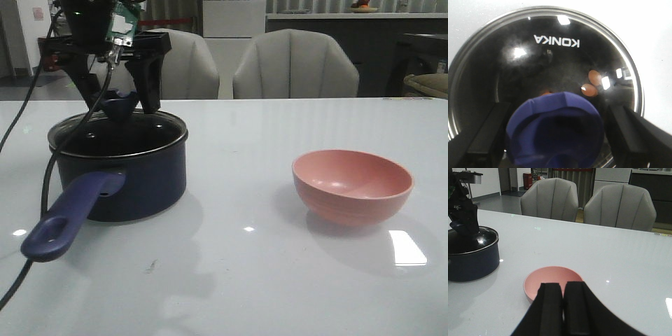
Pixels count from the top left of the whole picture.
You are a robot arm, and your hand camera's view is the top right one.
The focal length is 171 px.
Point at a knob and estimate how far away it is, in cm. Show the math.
Position in the image: (554, 131)
Opposite edges: (506, 129), (603, 129)
Apparent size = 603 - 506 = 97 px
Physical size ≈ 5.2 cm
Depth = focal length · physical size / apparent size = 171 · 5.2 / 97 = 9.2 cm
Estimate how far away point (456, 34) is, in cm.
22.2
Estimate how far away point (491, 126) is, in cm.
8.2
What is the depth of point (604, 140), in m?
0.10
